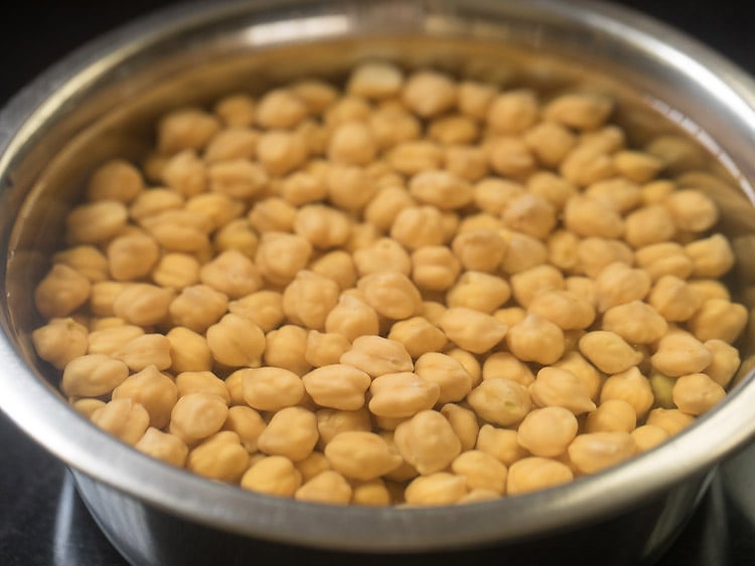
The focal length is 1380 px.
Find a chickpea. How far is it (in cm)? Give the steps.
Pixel: (472, 328)
Endpoints: (440, 319), (502, 338)
Apparent span = √((502 - 440)² + (338 - 319)²) = 65 px
Physical span ≈ 1.4 cm
Depth = focal length × physical span / apparent span = 1380 × 1.4 / 65 = 29.7 cm
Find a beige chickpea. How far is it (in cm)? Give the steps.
Pixel: (378, 356)
Endpoints: (345, 351), (411, 361)
Apparent span = √((411 - 345)² + (361 - 351)²) = 67 px
Physical span ≈ 1.3 cm
Depth = focal length × physical span / apparent span = 1380 × 1.3 / 67 = 26.8 cm
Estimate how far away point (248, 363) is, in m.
0.288
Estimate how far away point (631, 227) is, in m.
0.315
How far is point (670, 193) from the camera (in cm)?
32.5
